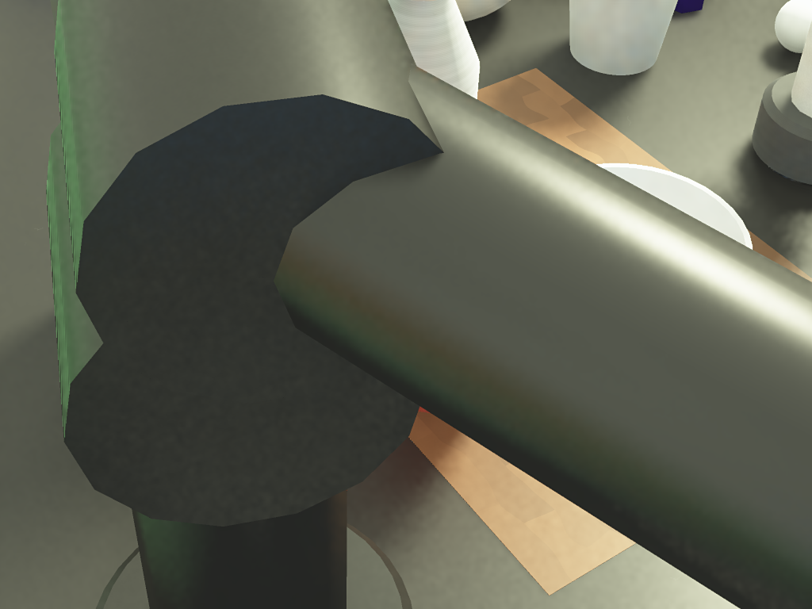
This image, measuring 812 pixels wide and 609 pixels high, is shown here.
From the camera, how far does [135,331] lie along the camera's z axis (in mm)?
287

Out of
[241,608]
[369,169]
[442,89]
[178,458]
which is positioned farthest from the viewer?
[241,608]

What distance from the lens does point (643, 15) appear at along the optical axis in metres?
0.747

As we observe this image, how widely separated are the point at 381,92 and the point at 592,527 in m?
0.313

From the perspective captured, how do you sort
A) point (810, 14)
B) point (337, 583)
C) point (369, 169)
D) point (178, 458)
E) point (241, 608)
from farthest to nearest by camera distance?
1. point (810, 14)
2. point (337, 583)
3. point (241, 608)
4. point (178, 458)
5. point (369, 169)

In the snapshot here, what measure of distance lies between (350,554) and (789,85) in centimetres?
39.1

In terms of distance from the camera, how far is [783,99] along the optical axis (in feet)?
2.319

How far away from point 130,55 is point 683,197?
435 millimetres

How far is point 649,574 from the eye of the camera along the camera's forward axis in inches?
20.61

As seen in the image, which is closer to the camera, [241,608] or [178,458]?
[178,458]

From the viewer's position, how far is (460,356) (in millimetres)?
269

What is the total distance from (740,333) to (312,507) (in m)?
0.163

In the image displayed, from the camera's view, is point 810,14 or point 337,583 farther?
point 810,14

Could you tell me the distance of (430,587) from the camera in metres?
0.516

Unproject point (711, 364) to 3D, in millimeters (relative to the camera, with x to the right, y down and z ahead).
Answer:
(59, 12, 252)

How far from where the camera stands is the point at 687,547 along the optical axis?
26.1 cm

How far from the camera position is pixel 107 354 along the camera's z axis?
0.951 ft

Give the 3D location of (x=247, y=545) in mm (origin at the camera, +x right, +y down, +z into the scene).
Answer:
(-45, 69, 373)

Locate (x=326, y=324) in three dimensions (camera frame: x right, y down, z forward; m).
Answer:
(-0.017, 0.004, 0.287)

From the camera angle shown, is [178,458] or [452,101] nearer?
[452,101]

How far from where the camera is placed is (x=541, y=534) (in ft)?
1.757

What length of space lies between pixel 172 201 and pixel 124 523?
11.69 inches

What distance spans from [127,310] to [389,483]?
0.935 ft
